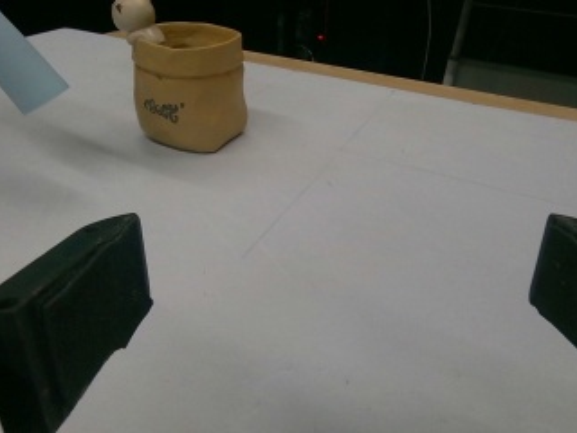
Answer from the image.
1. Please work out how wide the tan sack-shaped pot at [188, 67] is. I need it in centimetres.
7.7 cm
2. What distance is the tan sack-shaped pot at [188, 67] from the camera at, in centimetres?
25.5 cm
